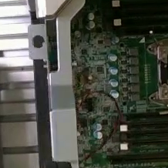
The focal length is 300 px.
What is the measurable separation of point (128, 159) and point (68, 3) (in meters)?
0.215

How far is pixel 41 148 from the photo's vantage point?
35.2 cm

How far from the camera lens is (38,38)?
8.42 inches

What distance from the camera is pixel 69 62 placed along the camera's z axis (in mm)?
214

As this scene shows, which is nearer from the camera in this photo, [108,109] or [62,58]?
[62,58]

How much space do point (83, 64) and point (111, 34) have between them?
0.046 meters

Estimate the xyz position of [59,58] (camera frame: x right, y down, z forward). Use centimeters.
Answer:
(-1.7, -1.8, 21.3)

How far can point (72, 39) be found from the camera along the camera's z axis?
350 mm

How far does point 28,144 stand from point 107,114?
0.102m

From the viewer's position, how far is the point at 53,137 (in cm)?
19.8

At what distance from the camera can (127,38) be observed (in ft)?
1.165

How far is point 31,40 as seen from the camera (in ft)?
0.689

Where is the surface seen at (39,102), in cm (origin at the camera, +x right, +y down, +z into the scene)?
(-5.2, 2.1, 34.9)

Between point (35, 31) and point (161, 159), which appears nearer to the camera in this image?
point (35, 31)

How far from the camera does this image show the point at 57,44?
21.4 centimetres

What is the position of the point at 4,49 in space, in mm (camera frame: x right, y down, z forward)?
(-96, -42, 361)

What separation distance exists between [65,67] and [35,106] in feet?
0.539

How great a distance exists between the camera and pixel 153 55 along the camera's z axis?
1.178ft

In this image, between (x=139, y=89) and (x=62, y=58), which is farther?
(x=139, y=89)

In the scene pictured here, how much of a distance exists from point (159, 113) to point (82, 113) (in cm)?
8.5

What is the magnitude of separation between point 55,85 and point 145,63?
17.2 cm
